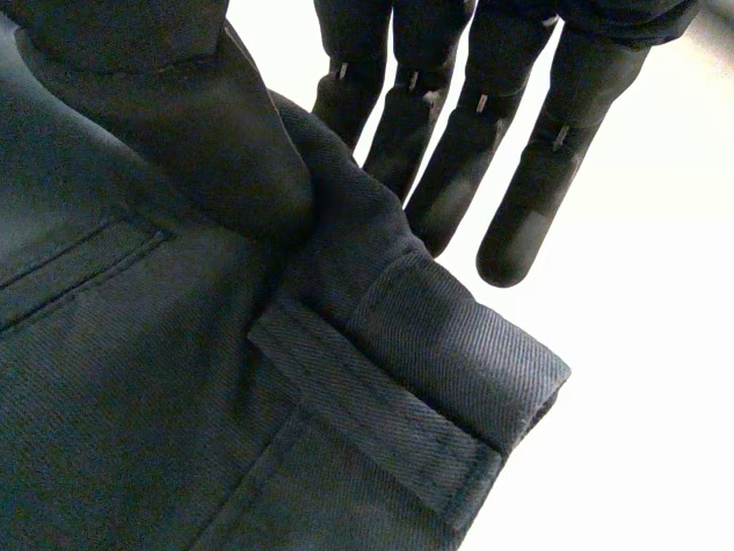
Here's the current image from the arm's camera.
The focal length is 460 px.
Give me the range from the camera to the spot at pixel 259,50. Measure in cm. 68.0 cm, roughly.
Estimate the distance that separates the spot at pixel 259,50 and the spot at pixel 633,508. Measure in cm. My estimate is 78.3 cm.
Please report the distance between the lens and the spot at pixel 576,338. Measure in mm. It's roughly 595 mm from the lens.
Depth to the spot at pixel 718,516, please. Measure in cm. Looks like 53.7 cm.
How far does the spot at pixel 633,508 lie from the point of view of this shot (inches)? Around 20.6 in.
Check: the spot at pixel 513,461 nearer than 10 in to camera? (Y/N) N
